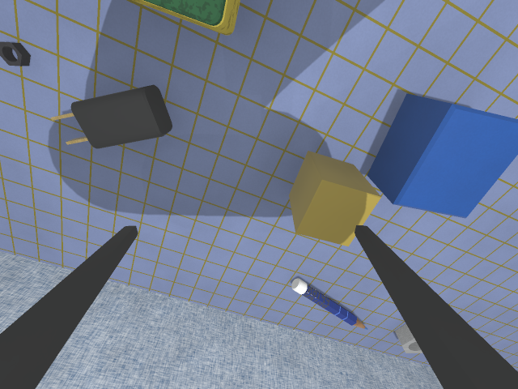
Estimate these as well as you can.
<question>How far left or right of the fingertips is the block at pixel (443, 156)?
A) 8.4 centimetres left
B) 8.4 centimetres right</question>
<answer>B</answer>
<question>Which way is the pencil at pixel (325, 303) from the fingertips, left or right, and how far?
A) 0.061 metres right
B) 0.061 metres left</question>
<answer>A</answer>
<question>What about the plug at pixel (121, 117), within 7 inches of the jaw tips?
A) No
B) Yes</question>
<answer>B</answer>
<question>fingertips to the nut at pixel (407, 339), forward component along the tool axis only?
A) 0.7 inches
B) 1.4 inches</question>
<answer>B</answer>
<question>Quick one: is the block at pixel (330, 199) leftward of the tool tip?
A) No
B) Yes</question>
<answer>A</answer>
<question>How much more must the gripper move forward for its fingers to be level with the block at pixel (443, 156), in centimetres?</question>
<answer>0.7 centimetres</answer>
